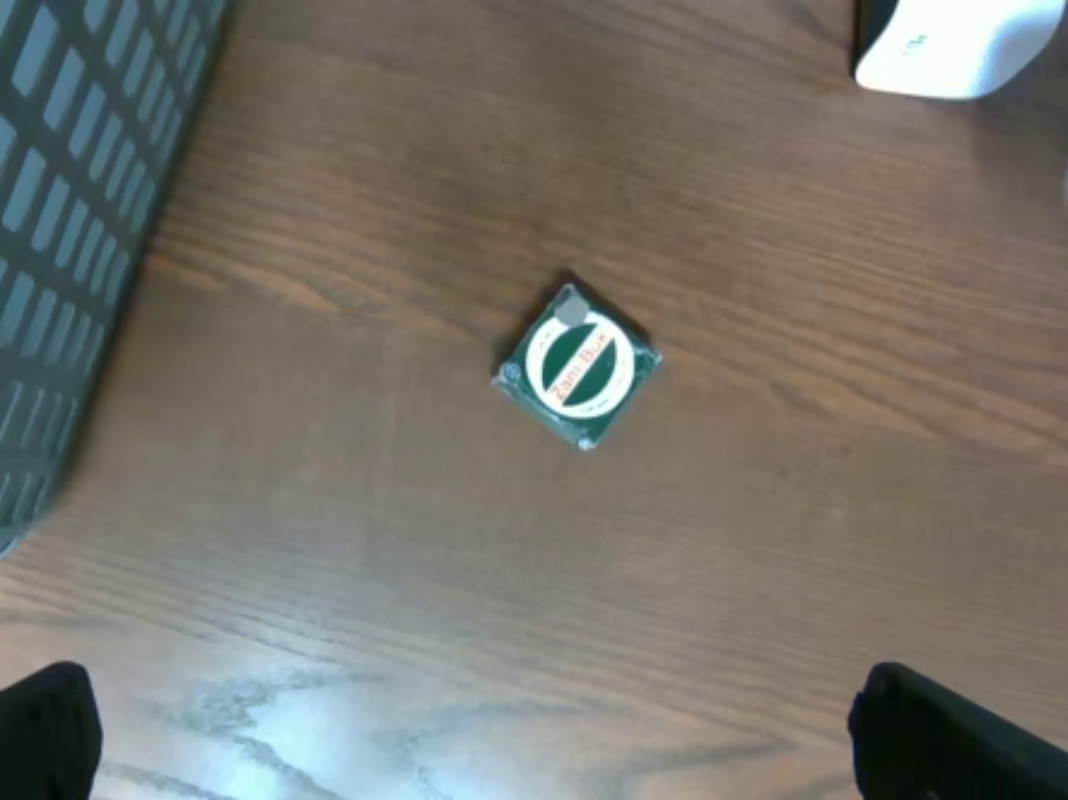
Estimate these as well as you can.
- Compared to 40 mm, is the green ointment box seen at [577, 369] wider?
- yep
- Distance of the green ointment box seen at [577, 369] from the lens, in mm? Roughly is fine.
- 404 mm
